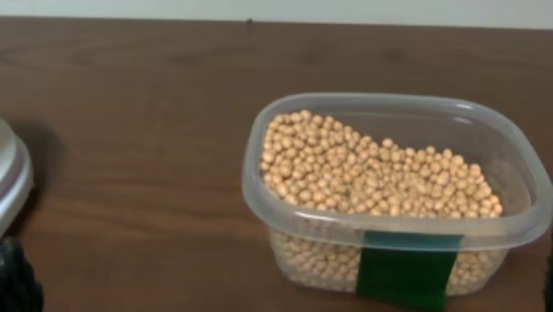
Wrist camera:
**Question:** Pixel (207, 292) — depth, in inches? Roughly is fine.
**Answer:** Approximately 12 in

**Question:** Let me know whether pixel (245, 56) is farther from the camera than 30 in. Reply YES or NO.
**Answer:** NO

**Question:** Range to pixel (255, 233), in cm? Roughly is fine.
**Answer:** Approximately 33 cm

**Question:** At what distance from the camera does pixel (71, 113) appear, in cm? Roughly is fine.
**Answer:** Approximately 44 cm

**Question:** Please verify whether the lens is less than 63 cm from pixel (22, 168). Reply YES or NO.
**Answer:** YES

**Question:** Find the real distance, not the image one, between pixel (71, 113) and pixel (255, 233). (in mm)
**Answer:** Approximately 216 mm

